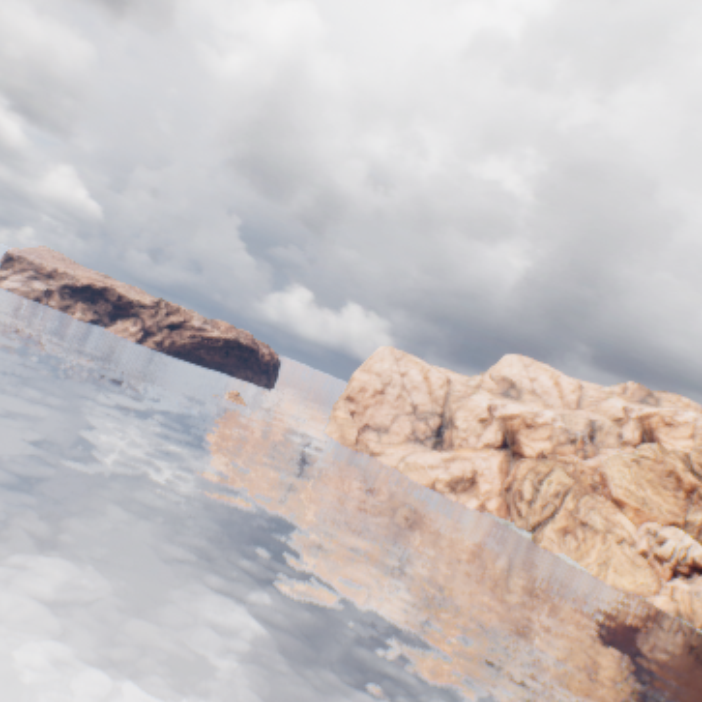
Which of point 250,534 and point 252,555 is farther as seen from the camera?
point 250,534

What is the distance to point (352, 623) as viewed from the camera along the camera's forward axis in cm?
6019

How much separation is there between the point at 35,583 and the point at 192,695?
13.0 metres

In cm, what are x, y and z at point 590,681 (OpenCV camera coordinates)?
(2385, 3317, 7396)

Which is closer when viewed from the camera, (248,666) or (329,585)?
(248,666)

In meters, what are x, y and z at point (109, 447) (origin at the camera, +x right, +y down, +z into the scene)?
(-30.53, 11.69, 76.87)

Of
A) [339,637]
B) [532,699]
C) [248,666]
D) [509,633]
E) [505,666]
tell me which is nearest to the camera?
[248,666]

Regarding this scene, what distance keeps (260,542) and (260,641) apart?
19.9 m

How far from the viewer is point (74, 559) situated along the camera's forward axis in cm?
4773

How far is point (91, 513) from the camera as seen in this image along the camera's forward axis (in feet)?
186

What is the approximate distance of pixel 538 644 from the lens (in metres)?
77.8

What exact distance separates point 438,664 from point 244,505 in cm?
2878

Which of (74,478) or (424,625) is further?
(424,625)

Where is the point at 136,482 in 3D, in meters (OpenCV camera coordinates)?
(-24.24, 14.17, 69.43)

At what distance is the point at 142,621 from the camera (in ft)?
146

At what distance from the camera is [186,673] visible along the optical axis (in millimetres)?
41370

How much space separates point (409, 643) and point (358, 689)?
1320 centimetres

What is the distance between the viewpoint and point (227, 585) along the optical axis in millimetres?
55802

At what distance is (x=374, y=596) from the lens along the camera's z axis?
226ft

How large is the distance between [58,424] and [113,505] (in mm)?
22055

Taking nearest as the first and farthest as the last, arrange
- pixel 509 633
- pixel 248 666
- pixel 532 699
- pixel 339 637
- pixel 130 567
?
pixel 248 666 → pixel 130 567 → pixel 339 637 → pixel 532 699 → pixel 509 633

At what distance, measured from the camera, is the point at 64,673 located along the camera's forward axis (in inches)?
1413

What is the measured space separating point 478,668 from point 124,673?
119 ft
